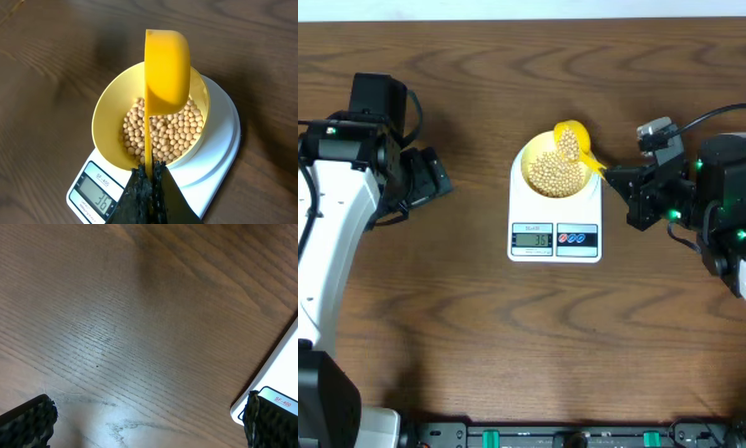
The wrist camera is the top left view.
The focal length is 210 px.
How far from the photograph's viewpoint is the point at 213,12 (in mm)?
347

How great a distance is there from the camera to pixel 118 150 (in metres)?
0.222

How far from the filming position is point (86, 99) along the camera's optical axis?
363mm

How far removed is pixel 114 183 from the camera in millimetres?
244

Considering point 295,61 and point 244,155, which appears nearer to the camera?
point 244,155

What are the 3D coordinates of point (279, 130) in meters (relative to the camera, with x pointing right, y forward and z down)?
(0.138, 0.226, 0.020)

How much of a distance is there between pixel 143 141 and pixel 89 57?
0.848 ft

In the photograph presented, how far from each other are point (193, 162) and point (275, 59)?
0.174 m

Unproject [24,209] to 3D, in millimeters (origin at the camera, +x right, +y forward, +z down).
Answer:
(-180, 301, 142)

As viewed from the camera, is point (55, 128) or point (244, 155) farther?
point (55, 128)

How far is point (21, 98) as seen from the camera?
1.457 feet

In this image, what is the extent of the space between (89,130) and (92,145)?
0.090ft

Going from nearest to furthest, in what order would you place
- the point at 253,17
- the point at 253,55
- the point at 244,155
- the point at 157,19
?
the point at 244,155
the point at 253,55
the point at 253,17
the point at 157,19

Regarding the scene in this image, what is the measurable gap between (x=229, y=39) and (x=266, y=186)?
205 mm

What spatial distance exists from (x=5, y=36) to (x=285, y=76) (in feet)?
2.501

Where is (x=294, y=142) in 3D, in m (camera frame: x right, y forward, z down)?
(0.147, 0.215, 0.031)

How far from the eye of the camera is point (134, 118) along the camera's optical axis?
245 millimetres

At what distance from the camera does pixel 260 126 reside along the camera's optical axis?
9.26 inches

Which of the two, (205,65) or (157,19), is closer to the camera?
(205,65)

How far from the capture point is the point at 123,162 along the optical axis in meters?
0.207

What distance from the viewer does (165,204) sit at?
64 mm

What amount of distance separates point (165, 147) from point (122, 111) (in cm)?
6.8

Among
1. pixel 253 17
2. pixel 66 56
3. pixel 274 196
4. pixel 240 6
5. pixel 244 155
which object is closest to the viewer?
pixel 274 196
